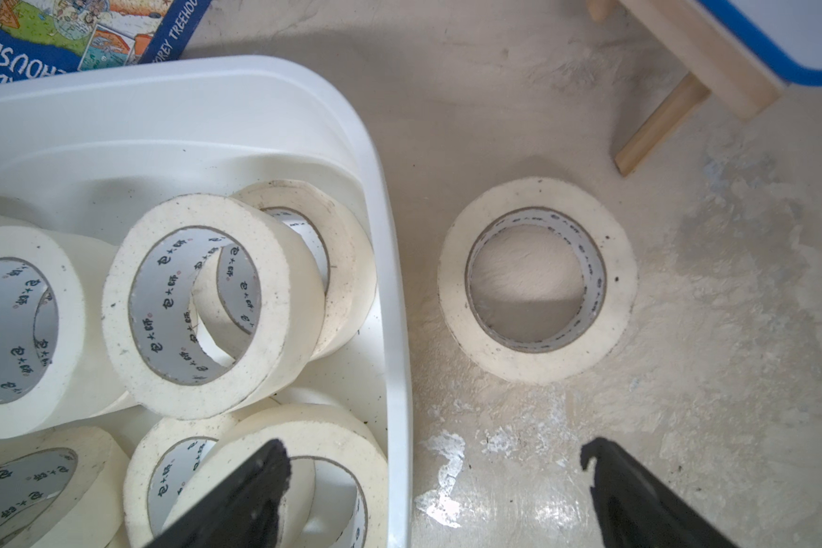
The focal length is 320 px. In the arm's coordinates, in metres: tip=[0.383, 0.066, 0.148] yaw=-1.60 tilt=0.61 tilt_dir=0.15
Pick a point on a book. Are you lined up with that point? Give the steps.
Book: pixel (119, 30)
Spot straight below the gripper: (464, 385)
Gap right in the image ≈ -0.275 m
Gap up in the image ≈ 0.255 m
Image right, in the arm's axes = (cos(yaw), sin(yaw)) = (cos(-1.60), sin(-1.60)) = (-0.029, -1.000)
Image up, in the arm's axes = (-sin(yaw), cos(yaw)) = (1.000, -0.029)
Move = gap right × image right + gap up × image up = -0.275 × (-0.029, -1.000) + 0.255 × (1.000, -0.029) = (0.263, 0.268) m
Target = tip + move = (0.383, 0.066) + (0.263, 0.268) = (0.646, 0.334) m
Distance to move = √(0.263² + 0.268²) = 0.375 m
Lined up (within 0.02 m)? 0.375 ≥ 0.02, so no
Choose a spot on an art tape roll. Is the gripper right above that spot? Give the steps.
Art tape roll: pixel (538, 201)
Spot straight below the gripper: (464, 385)
Gap right in the image ≈ 0.046 m
Gap up in the image ≈ 0.108 m
Image right, in the arm's axes = (cos(yaw), sin(yaw)) = (cos(-1.60), sin(-1.60)) = (-0.029, -1.000)
Image up, in the arm's axes = (-sin(yaw), cos(yaw)) = (1.000, -0.029)
Move = gap right × image right + gap up × image up = 0.046 × (-0.029, -1.000) + 0.108 × (1.000, -0.029) = (0.107, -0.049) m
Target = tip + move = (0.383, 0.066) + (0.107, -0.049) = (0.490, 0.017) m
Distance to move = √(0.107² + (-0.049)²) = 0.118 m
Lined up (within 0.02 m)? 0.118 ≥ 0.02, so no
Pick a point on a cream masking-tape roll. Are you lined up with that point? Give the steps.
Cream masking-tape roll: pixel (75, 463)
Spot straight below the gripper: (464, 385)
Gap right in the image ≈ -0.261 m
Gap up in the image ≈ -0.051 m
Image right, in the arm's axes = (cos(yaw), sin(yaw)) = (cos(-1.60), sin(-1.60)) = (-0.029, -1.000)
Image up, in the arm's axes = (-sin(yaw), cos(yaw)) = (1.000, -0.029)
Move = gap right × image right + gap up × image up = -0.261 × (-0.029, -1.000) + (-0.051) × (1.000, -0.029) = (-0.043, 0.262) m
Target = tip + move = (0.383, 0.066) + (-0.043, 0.262) = (0.340, 0.328) m
Distance to move = √((-0.043)² + 0.262²) = 0.266 m
Lined up (within 0.02 m)? 0.266 ≥ 0.02, so no
